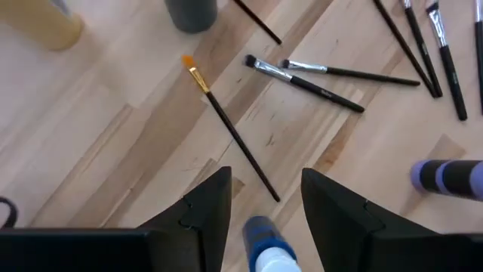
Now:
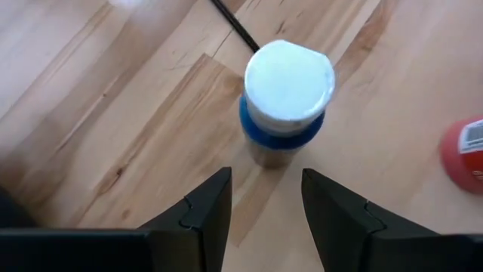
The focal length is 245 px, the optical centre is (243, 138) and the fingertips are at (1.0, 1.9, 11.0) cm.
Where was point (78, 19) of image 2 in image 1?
[101, 121]
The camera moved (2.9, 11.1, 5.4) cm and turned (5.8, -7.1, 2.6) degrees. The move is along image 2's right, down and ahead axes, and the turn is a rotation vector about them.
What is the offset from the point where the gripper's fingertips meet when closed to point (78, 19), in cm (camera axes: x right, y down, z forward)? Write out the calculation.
In image 1: (101, 121)
Lens distortion: small
Without the rotation = (101, 121) rotated by (-5.8, 7.1, -2.6) degrees = (139, 152)
Disparity in y = 152 − 19 = 133 px
Pixels from centre = 152 − 138 = 14 px
Depth = (focal length × move down − pixels from centre × move ahead) ÷ disparity = (245 × 11.1 − 14 × 5.4) ÷ 133 = (2719.5 − 75.6) ÷ 133 = 2643.9 ÷ 133 = 19.9 cm
Right of the camera ≈ -13.6 cm
Down from the camera ≈ -9.7 cm
From the fingertips = (right, down, depth) − fingertips = (-13.6, -9.7, 19.9) − (1.0, 1.9, 11.0) = (-14.6, -11.6, 8.9) cm
Would the fingertips close on that exact spot? no
